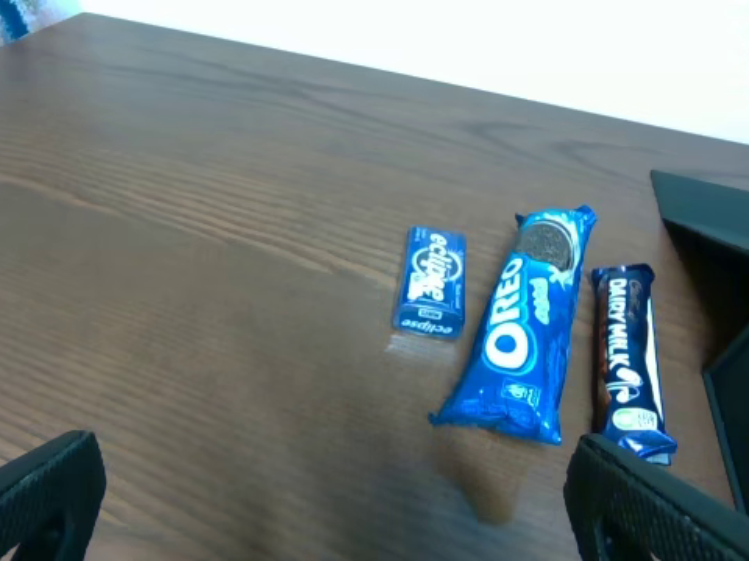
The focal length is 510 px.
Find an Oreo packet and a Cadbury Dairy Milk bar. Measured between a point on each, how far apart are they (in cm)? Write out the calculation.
Oreo packet: pixel (506, 396), depth ≈ 23.4 cm
Cadbury Dairy Milk bar: pixel (631, 402), depth ≈ 24.8 cm
Gap across the image ≈ 6.7 cm
Depth gap = 24.8 − 23.4 = 1.4 cm
Straight-line distance = √(gap across the image² + depth gap²) = √(6.7² + 1.4²) = 6.8 cm
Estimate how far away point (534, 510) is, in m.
0.23
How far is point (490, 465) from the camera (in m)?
0.25
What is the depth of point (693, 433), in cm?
26.7
